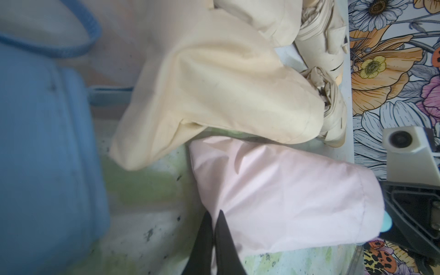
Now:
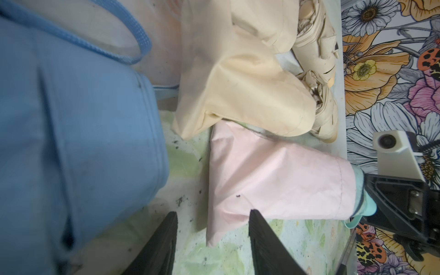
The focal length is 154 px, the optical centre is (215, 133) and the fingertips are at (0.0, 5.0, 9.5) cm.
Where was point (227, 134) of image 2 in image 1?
[214, 147]
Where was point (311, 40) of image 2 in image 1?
[317, 32]
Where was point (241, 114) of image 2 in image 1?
[230, 121]
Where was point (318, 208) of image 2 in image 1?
[333, 233]
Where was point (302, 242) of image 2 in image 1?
[306, 259]
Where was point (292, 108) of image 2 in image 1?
[296, 111]
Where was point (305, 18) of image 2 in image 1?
[310, 6]
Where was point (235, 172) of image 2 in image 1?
[225, 193]
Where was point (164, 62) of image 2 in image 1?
[127, 56]
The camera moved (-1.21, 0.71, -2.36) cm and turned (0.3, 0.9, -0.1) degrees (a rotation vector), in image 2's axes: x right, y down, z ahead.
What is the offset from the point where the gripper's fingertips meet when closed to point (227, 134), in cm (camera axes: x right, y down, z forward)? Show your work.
In image 1: (214, 147)
Lens distortion: small
Without the rotation = (214, 147) rotated by (-0.3, -0.9, 0.1) degrees = (212, 148)
Parallax in x = 212 - 227 = -15 px
Pixels from centre = 212 - 215 = -3 px
Depth = (focal length × move right - pixels from centre × move ahead) / parallax = (154 × (-1.21) - (-3) × (-2.36)) / (-15) = (-186.34 - 7.08) / (-15) = -193.42 / (-15) = 12.9 cm
Right of the camera = (x - centre x) × depth / focal length = (227 - 215) × 12.9 / 154 = 1.0 cm
Down from the camera = (y - centre y) × depth / focal length = (134 - 133) × 12.9 / 154 = 0.1 cm
From the fingertips = (right, down, depth) - fingertips = (1.0, 0.1, 12.9) - (0.0, 5.0, 9.5) = (1.0, -4.9, 3.4) cm
Would the fingertips close on that exact spot? no
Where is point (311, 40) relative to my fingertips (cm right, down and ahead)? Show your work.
In image 1: (317, 32)
Lens distortion: small
Without the rotation = (317, 32) rotated by (-0.3, -0.9, 0.1) degrees = (313, 34)
Parallax in y = 34 - 40 = -6 px, too small to triangulate
Estimated depth ≈ 19.6 cm
Right of the camera ≈ 12.3 cm
Down from the camera ≈ -11.0 cm
From the fingertips = (right, down, depth) - fingertips = (12.3, -11.0, 19.6) - (0.0, 5.0, 9.5) = (12.3, -16.0, 10.1) cm
Would the fingertips close on that exact spot? no
